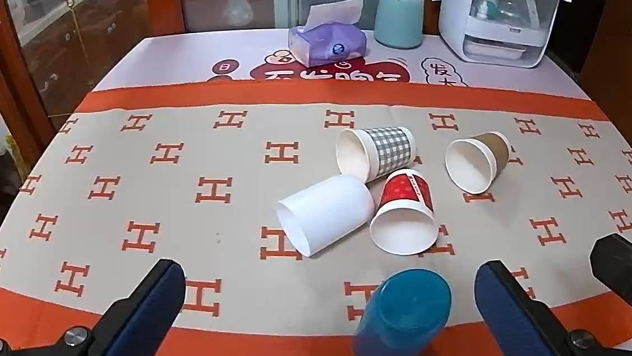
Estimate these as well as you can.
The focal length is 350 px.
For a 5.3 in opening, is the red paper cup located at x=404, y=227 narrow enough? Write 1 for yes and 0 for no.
1

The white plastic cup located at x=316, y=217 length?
From one end to the other, the white plastic cup located at x=316, y=217 is roughly 3.9 in.

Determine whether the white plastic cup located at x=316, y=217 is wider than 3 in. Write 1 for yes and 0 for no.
0

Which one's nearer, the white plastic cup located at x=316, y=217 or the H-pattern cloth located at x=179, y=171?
Between the white plastic cup located at x=316, y=217 and the H-pattern cloth located at x=179, y=171, the one closer to the camera is the white plastic cup.

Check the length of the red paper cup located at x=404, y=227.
At full length, the red paper cup located at x=404, y=227 measures close to 3.6 in.

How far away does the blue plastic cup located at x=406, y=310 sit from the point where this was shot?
The blue plastic cup located at x=406, y=310 is at a depth of 8.7 in.

